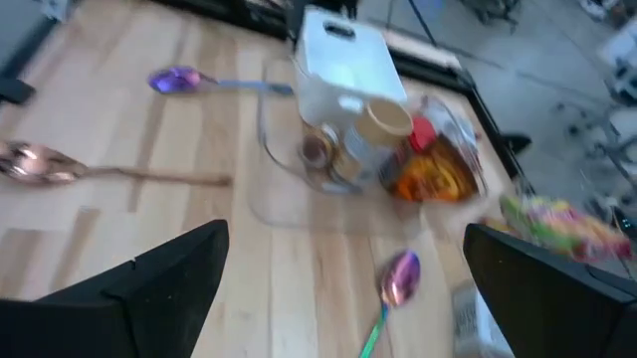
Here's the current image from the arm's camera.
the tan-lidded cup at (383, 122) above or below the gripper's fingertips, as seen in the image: above
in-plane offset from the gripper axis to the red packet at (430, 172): right: 12.1 centimeters, then down: 7.0 centimeters
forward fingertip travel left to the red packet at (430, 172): 26.8 centimeters
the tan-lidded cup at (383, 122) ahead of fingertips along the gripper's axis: 25.7 centimeters
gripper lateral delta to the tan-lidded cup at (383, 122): right: 5.9 centimeters
